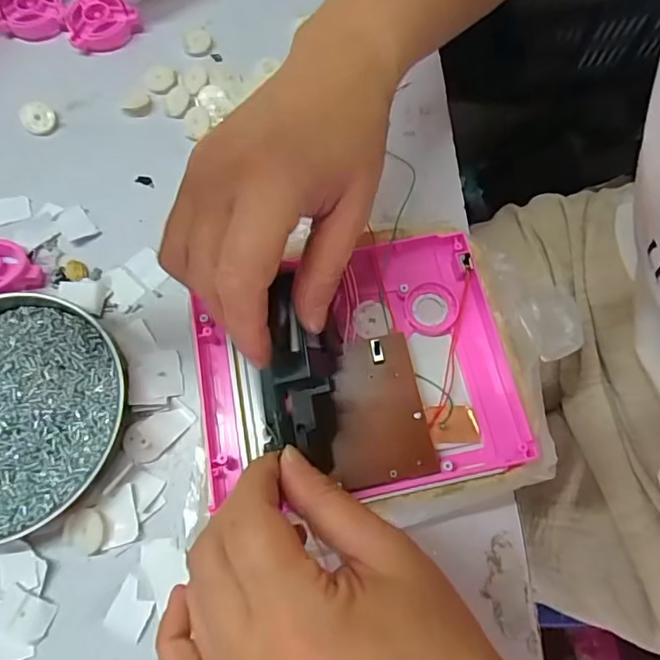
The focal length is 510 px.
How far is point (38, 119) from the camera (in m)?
0.37
